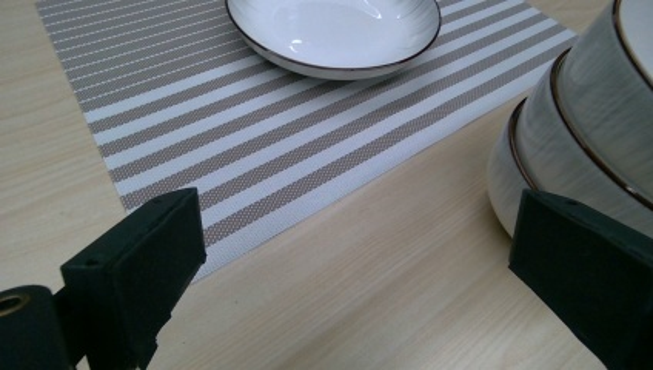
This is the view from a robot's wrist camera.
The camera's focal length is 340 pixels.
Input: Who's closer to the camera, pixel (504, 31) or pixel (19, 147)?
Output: pixel (19, 147)
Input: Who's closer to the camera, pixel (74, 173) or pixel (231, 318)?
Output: pixel (231, 318)
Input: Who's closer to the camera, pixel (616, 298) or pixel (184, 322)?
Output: pixel (616, 298)
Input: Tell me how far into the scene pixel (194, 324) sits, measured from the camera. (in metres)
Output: 0.169
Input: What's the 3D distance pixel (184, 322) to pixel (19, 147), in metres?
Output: 0.163
